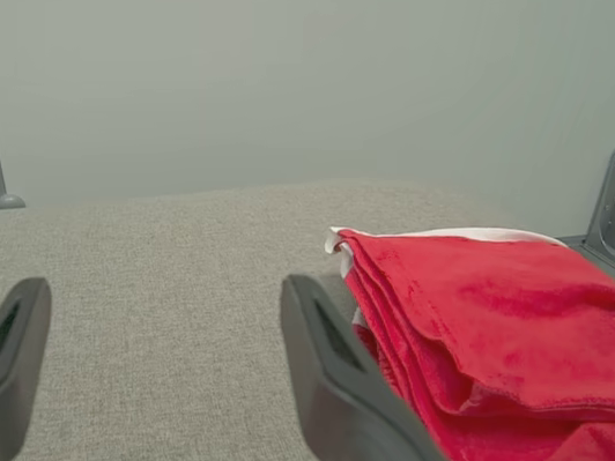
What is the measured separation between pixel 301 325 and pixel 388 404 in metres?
0.02

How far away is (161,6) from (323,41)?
22.9 centimetres

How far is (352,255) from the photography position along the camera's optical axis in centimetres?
31.2

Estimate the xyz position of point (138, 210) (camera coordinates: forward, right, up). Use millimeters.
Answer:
(447, -135, 16)

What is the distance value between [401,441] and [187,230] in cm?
36.0

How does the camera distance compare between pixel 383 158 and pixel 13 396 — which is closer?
pixel 13 396

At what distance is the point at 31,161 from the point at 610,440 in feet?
2.44

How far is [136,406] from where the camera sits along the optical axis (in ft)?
0.83

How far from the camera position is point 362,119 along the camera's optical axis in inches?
35.39

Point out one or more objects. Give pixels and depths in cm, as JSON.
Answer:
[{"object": "folded red cloth", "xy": [525, 348], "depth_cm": 26.7}]

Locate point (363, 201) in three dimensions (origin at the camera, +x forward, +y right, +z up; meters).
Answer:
(0.504, 0.043, 0.024)

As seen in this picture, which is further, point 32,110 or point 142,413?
point 32,110

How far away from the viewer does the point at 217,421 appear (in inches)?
10.05

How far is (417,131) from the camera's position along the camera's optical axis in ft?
3.08

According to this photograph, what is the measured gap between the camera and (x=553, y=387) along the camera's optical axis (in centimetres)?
24.6

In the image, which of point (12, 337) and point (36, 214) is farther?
point (36, 214)

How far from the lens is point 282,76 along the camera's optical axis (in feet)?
2.71

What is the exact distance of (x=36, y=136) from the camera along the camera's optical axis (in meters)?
0.75
